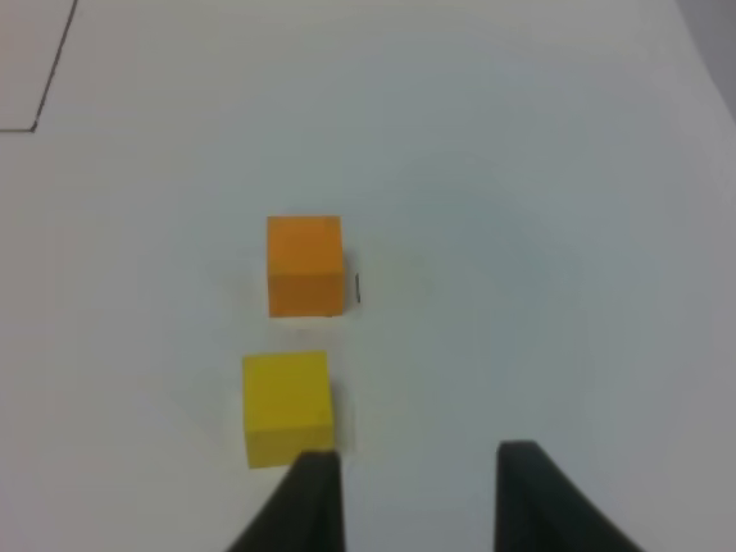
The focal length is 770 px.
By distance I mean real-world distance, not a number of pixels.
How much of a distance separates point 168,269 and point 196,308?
1.26 inches

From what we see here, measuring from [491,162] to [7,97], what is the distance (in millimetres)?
314

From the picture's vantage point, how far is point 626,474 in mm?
372

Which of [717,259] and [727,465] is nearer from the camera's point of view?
[727,465]

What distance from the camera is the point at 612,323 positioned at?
0.432m

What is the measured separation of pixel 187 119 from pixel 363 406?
23.9cm

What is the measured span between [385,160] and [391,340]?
0.143 m

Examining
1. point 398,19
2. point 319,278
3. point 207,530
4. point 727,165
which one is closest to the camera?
point 207,530

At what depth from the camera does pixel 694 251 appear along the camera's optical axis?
0.472m

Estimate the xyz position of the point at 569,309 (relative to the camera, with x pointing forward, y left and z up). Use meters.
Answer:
(0.437, -0.115, -0.019)

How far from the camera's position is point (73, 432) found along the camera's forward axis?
0.370 meters

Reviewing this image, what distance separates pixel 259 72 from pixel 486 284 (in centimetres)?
23.4

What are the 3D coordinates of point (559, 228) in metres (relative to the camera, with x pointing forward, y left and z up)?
(0.478, -0.119, 0.029)

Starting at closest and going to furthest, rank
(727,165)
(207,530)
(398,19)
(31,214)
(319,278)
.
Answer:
(207,530) < (319,278) < (31,214) < (727,165) < (398,19)

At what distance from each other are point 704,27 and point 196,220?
0.429m

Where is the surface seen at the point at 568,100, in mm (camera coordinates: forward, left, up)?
(561, -145, 127)

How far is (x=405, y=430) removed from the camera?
381 mm

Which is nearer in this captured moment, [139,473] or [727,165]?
[139,473]

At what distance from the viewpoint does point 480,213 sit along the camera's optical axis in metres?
0.482

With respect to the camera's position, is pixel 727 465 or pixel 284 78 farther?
pixel 284 78

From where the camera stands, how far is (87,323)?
409 millimetres

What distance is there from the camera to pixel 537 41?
60.7 cm

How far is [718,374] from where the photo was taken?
413 mm
